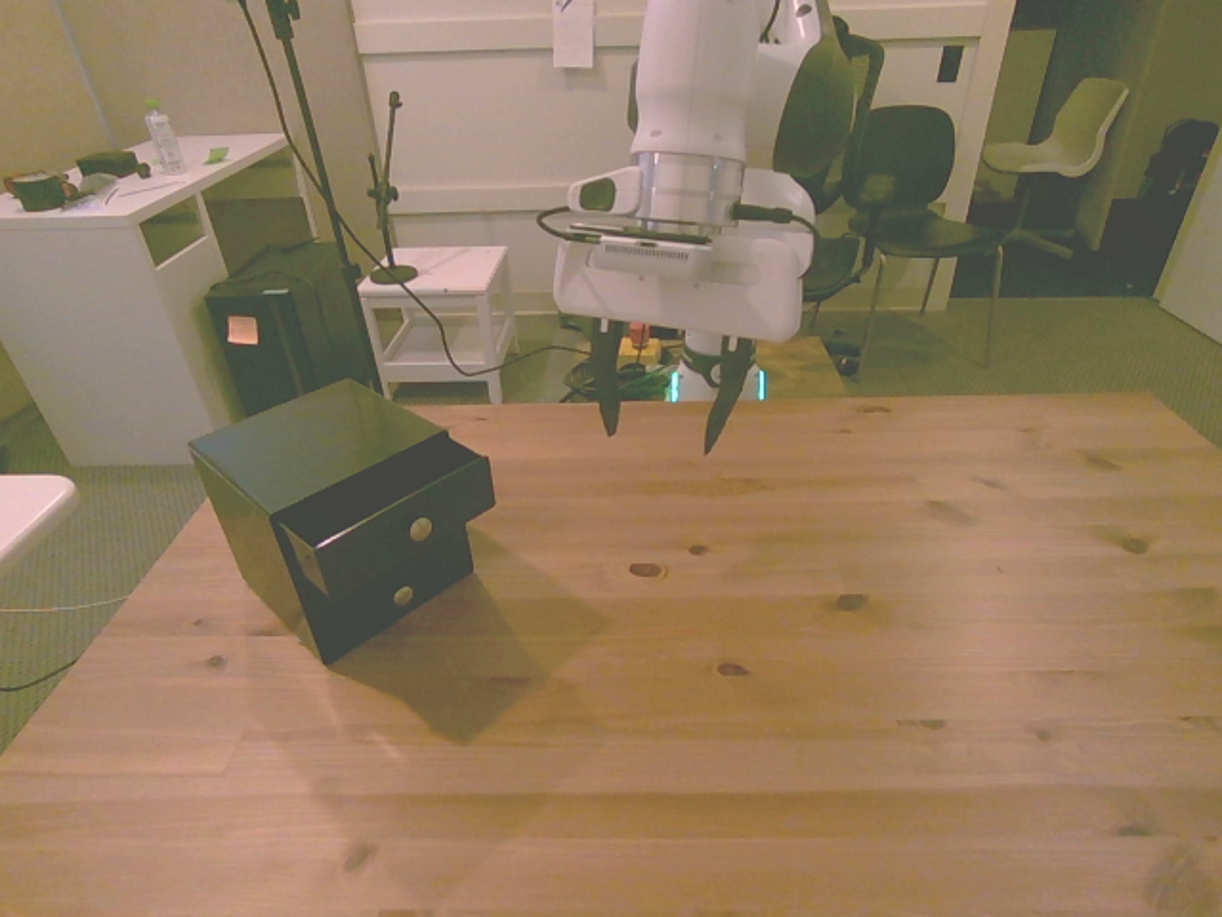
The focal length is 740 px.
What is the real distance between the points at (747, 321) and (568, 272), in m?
0.15
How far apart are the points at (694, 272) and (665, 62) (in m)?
0.15
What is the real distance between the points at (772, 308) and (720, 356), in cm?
5.6
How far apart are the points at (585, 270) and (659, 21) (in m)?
0.18
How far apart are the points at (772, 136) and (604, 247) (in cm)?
16.1
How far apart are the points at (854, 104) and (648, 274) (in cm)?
21.3
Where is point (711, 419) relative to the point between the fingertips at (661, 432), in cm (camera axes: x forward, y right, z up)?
-3.3, 3.8, 1.0
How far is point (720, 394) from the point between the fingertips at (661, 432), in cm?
6.8
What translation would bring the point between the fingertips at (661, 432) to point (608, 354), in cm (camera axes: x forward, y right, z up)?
-1.3, -4.6, 6.6
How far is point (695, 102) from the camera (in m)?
0.51
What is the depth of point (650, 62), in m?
0.52
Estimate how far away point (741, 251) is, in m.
0.55
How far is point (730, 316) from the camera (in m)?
0.57
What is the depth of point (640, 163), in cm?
54.5
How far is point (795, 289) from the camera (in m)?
0.55
